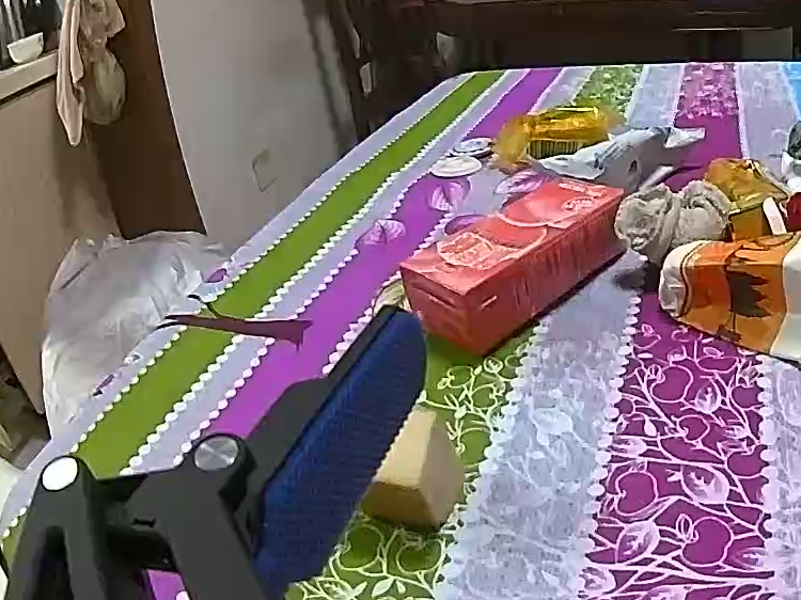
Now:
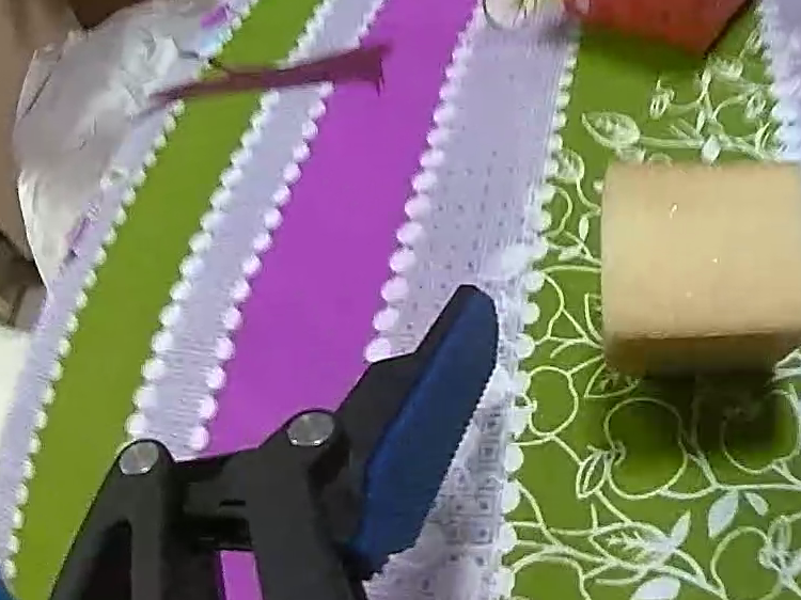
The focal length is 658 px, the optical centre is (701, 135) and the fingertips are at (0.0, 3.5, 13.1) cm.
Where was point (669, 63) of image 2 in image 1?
[460, 359]
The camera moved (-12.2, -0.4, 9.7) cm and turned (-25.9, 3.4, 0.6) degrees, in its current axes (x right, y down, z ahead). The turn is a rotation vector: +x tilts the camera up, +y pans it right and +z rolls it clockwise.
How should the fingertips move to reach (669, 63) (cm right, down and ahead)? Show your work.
Same point in image 1: (460, 359)
Lens distortion: too large to triangulate
Estimated depth ≈ 20.1 cm
Right of the camera = (x - centre x) × depth / focal length = (669 - 701) × 20.1 / 658 = -1.0 cm
Down from the camera = (y - centre y) × depth / focal length = (63 - 135) × 20.1 / 658 = -2.2 cm
From the fingertips = (right, down, depth) - fingertips = (-1.0, -2.2, 20.1) - (0.0, 3.5, 13.1) = (-1.0, -5.7, 7.0) cm
Between the fingers? no
